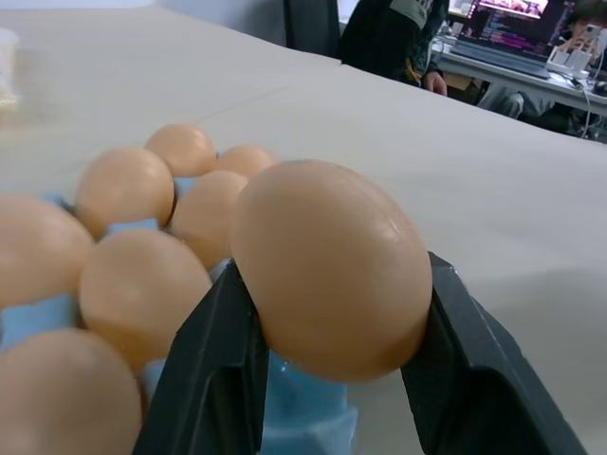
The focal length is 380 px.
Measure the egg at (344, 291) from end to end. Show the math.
Real size ≈ 4.5 cm
Endpoints: (294, 162), (378, 376)
Size in pixels = √((378 − 294)² + (376 − 162)²) = 230 px
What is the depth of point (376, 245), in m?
0.068
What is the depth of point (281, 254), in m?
0.070
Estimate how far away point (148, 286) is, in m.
0.115
